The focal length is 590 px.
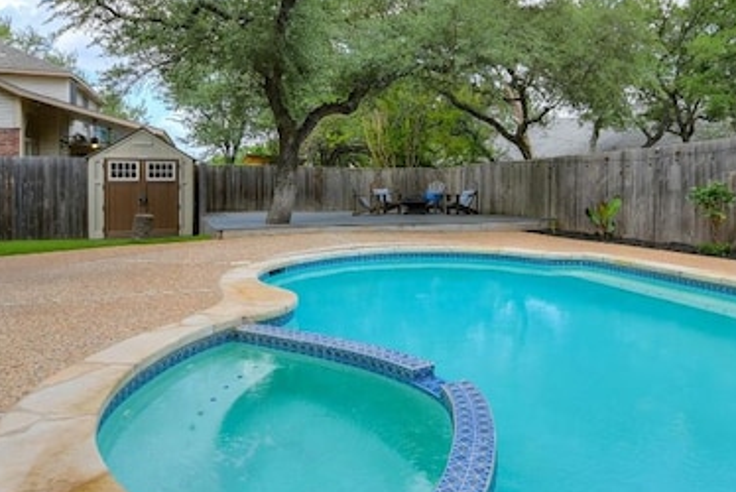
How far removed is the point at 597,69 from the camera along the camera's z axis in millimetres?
11912

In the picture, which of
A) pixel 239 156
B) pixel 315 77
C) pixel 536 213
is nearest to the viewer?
pixel 315 77

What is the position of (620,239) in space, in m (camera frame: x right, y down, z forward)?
(4.80, -0.12, 10.60)

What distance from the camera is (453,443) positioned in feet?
9.61

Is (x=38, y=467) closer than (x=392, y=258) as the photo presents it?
Yes

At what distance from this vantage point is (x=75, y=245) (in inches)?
417

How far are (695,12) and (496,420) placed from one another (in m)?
17.0

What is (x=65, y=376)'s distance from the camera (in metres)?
3.45

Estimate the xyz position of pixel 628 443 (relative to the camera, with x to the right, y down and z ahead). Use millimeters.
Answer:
(1486, 1117, 3290)

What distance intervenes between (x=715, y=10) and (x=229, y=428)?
703 inches

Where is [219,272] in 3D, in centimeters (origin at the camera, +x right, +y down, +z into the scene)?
(-164, 27, 718)

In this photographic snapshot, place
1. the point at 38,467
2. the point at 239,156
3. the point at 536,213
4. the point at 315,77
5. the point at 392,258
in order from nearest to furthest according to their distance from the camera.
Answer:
the point at 38,467 → the point at 392,258 → the point at 315,77 → the point at 536,213 → the point at 239,156

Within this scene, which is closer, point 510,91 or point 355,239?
point 355,239

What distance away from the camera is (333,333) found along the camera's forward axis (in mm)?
5672

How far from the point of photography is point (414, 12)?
11362mm

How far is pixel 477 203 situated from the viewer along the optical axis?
16965 mm

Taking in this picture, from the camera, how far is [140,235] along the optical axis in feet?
40.6

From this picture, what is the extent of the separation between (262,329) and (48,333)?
1386 millimetres

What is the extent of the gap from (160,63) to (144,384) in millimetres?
9488

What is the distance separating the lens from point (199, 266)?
25.3 ft

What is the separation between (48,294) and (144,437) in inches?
131

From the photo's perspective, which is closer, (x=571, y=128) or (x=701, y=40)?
(x=701, y=40)

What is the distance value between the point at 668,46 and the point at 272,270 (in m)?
14.9
